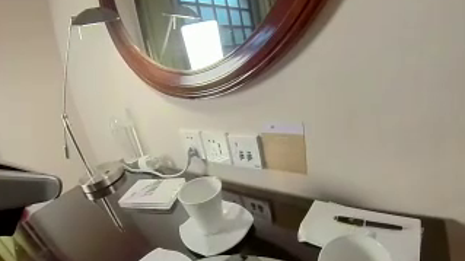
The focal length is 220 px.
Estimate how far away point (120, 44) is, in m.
0.621
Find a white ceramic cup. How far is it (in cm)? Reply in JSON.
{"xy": [207, 212], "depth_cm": 36.8}
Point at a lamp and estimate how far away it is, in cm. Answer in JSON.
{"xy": [98, 15], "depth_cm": 40.4}
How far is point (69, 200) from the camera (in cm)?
64.3
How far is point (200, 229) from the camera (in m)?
0.406
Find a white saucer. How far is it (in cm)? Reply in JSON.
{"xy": [236, 220], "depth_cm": 42.9}
